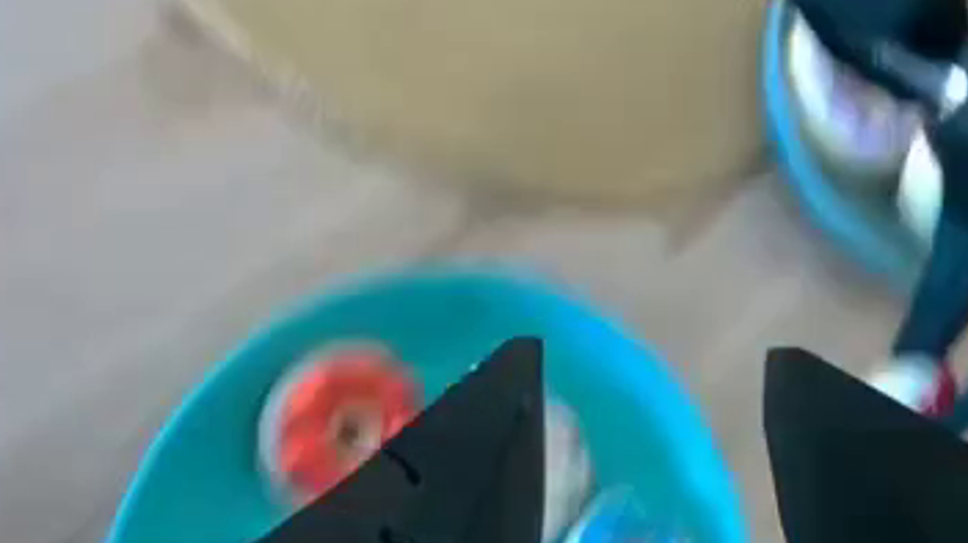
### Would the gripper have to move left or right to meet the teal plate at 442,312?
Left, that's it.

### Along the gripper's pointing direction, would the teal plate at 442,312 lie beyond a 79 millimetres advance? (yes/no)
Yes.

